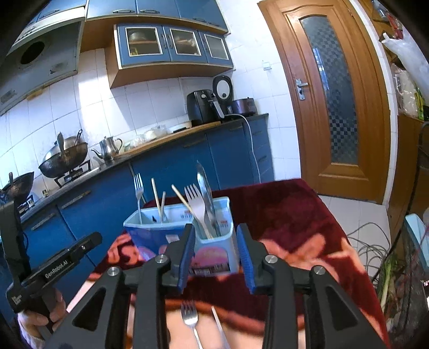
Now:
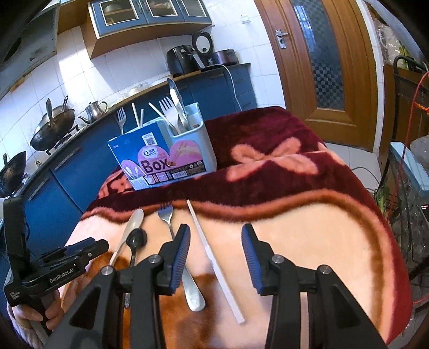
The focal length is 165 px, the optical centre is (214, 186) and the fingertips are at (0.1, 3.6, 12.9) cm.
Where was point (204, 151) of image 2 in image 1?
[230, 253]
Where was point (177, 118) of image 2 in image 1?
[204, 212]
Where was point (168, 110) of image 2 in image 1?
[193, 199]
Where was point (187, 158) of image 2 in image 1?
[212, 261]
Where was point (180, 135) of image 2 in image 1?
[208, 240]
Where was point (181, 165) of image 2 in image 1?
[206, 265]
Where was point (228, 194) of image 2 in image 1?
[254, 306]
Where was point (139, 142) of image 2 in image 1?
[162, 239]
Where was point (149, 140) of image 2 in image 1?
[174, 241]
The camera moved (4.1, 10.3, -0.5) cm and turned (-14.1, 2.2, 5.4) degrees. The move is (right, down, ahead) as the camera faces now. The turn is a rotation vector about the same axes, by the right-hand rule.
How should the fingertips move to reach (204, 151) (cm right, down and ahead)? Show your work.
In image 1: (230, 253)
Lens distortion: too large to triangulate
Estimated depth ≈ 27.0 cm
Right of the camera ≈ -1.8 cm
Down from the camera ≈ -5.8 cm
From the fingertips = (right, down, depth) − fingertips = (-1.8, -5.8, 27.0) − (0.1, 3.6, 12.9) = (-1.9, -9.4, 14.1) cm
Would closing now pinch that exact spot? no
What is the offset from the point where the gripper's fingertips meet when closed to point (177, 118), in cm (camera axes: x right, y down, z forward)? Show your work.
In image 1: (204, 212)
Lens distortion: too large to triangulate
Estimated depth ≈ 28.0 cm
Right of the camera ≈ -6.9 cm
Down from the camera ≈ -12.5 cm
From the fingertips = (right, down, depth) − fingertips = (-6.9, -12.5, 28.0) − (0.1, 3.6, 12.9) = (-7.0, -16.1, 15.1) cm
Would closing now pinch that exact spot? no
